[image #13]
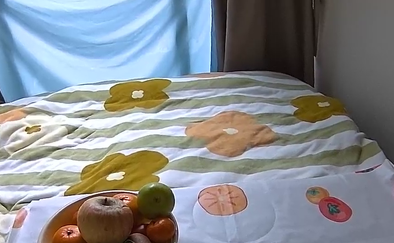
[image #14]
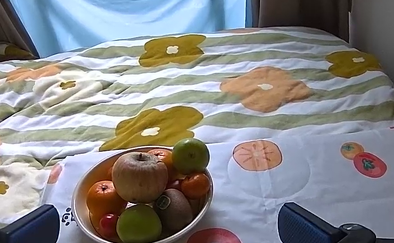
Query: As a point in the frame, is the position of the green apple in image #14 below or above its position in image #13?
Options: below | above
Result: above
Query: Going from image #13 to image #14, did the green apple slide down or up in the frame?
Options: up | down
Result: up
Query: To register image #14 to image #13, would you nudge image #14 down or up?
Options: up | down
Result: down
